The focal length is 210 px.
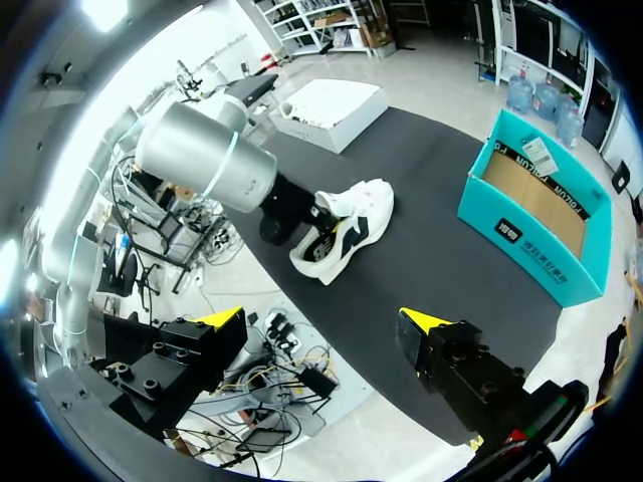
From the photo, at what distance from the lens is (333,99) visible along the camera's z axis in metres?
0.650

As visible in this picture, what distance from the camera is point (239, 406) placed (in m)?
0.766

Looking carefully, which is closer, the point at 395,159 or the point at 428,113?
the point at 395,159

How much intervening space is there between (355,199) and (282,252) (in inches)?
9.96

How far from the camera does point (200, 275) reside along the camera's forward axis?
178.5 cm

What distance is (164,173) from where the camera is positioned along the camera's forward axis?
0.195 meters

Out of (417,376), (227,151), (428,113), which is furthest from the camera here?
(428,113)

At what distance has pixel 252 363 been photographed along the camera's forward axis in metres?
1.023

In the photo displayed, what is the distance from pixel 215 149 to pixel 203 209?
2.170 meters

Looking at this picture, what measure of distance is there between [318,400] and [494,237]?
111.5 centimetres

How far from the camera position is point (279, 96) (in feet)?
9.326

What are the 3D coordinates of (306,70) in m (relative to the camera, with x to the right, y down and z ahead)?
(-0.296, -3.056, 3.032)

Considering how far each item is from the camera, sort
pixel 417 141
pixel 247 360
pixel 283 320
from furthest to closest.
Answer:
1. pixel 283 320
2. pixel 247 360
3. pixel 417 141

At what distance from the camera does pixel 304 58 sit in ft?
11.447

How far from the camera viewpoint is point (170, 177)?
0.675 feet

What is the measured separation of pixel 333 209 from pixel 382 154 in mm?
318

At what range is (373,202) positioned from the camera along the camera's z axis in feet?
1.516

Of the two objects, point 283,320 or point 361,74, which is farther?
point 361,74

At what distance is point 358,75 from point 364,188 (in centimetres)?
284.6

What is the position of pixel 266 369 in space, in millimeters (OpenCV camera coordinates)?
(-327, 769, 1032)

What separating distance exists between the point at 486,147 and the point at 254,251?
2.177ft

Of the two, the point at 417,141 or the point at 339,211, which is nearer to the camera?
the point at 339,211

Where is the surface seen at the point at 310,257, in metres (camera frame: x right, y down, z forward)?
(-0.027, 0.047, 0.477)
